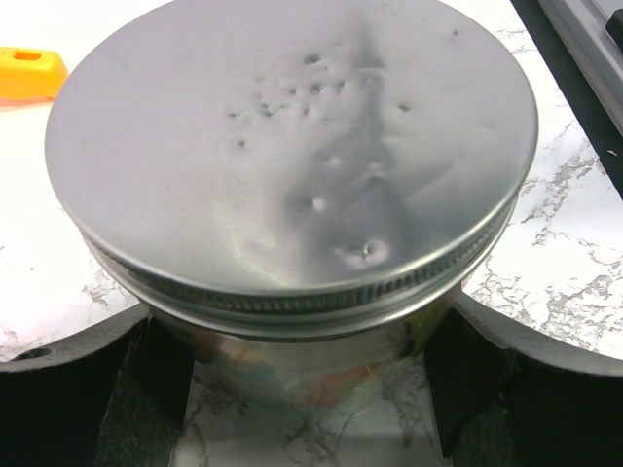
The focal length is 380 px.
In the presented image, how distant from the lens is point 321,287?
0.152 feet

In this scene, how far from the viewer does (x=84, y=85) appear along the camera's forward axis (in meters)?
0.066

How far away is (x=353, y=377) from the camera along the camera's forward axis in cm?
8.3

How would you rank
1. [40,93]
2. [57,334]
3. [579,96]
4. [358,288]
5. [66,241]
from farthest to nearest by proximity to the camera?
[579,96], [40,93], [66,241], [57,334], [358,288]

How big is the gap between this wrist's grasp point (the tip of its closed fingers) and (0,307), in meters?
0.126

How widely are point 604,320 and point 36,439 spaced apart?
0.177m

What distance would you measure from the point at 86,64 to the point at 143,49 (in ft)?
0.035

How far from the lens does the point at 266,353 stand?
0.063 meters

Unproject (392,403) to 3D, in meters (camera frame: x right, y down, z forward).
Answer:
(0.026, 0.058, 0.130)

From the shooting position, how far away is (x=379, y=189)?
0.177 feet

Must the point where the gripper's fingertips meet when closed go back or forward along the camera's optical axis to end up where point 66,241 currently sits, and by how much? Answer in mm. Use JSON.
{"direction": "forward", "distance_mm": 20}

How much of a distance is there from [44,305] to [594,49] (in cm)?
34.4

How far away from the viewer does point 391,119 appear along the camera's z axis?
61mm

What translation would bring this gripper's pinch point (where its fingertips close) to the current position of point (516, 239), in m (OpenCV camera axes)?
(0.089, -0.017, 0.016)

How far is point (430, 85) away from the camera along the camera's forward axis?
65 mm

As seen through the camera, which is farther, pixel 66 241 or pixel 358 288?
pixel 66 241

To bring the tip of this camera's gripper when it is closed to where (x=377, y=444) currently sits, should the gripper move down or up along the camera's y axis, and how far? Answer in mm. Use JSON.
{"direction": "down", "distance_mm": 49}

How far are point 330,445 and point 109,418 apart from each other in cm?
7.3

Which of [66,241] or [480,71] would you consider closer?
[480,71]

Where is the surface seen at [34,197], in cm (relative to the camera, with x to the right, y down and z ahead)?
(-13.7, -1.8, 18.3)

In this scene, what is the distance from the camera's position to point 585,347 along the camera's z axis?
13.9 centimetres

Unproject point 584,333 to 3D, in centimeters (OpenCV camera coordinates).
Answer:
(10.1, 3.7, 14.2)

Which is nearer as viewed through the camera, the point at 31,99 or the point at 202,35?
the point at 202,35

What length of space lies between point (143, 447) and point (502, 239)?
0.152 meters

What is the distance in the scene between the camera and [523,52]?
243 millimetres

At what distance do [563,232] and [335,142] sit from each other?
152 mm

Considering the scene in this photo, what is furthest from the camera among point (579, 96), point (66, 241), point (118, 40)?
point (579, 96)
